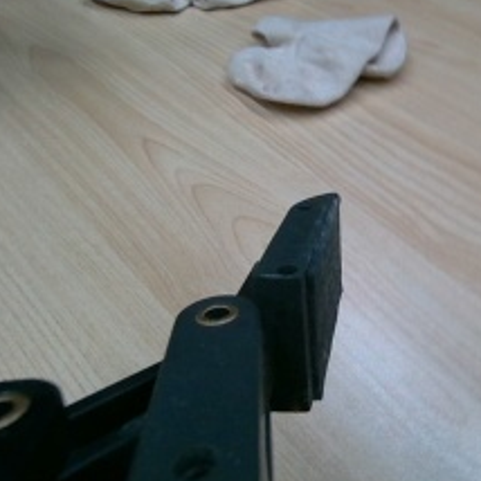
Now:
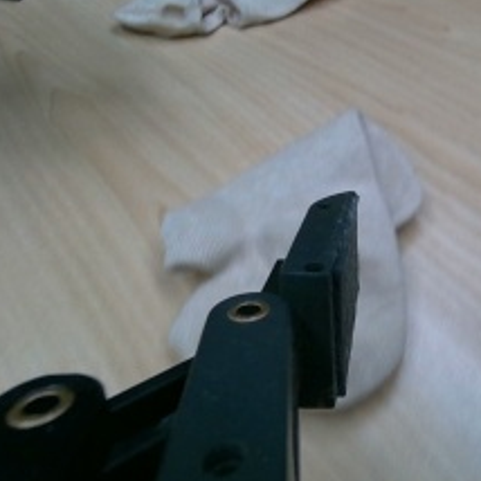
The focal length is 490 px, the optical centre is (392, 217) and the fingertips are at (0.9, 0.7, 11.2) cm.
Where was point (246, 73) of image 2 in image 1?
[214, 45]
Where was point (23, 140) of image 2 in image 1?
[6, 82]
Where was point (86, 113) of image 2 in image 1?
[66, 66]
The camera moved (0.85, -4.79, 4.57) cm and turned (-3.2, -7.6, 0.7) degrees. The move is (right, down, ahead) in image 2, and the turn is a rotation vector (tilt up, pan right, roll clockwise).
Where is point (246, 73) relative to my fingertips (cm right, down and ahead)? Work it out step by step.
In image 1: (214, 45)
Lens distortion: small
Without the rotation = (214, 45) rotated by (3.2, 7.6, -0.7) degrees = (280, 23)
Shift in y = 23 − 73 = -50 px
Pixels from centre = 23 − 217 = -194 px
Depth = (focal length × move down − pixels from centre × move ahead) ÷ shift = (490 × (-4.79) − (-194) × 4.57) ÷ (-50) = (-2347.1 − (-886.58)) ÷ (-50) = -1460.52 ÷ (-50) = 29.2 cm
Right of the camera ≈ -8.8 cm
Down from the camera ≈ -8.7 cm
From the fingertips = (right, down, depth) − fingertips = (-8.8, -8.7, 29.2) − (0.9, 0.7, 11.2) = (-9.7, -9.4, 18.0) cm
If I closed now, would that point be between the fingertips? no
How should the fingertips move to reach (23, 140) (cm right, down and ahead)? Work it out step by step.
In image 1: (6, 82)
Lens distortion: small
Without the rotation = (6, 82) rotated by (3.2, 7.6, -0.7) degrees = (95, 69)
Shift in x = 95 − 23 = 72 px
Pixels from centre = 95 − 392 = -297 px
Depth = (focal length × move right − pixels from centre × move ahead) ÷ shift = (490 × 0.85 − (-297) × 4.57) ÷ 72 = (416.5 − (-1357.29)) ÷ 72 = 1773.79 ÷ 72 = 24.6 cm
Right of the camera ≈ -18.7 cm
Down from the camera ≈ -3.9 cm
From the fingertips = (right, down, depth) − fingertips = (-18.7, -3.9, 24.6) − (0.9, 0.7, 11.2) = (-19.6, -4.6, 13.4) cm
If I closed now, would that point be between the fingertips? no
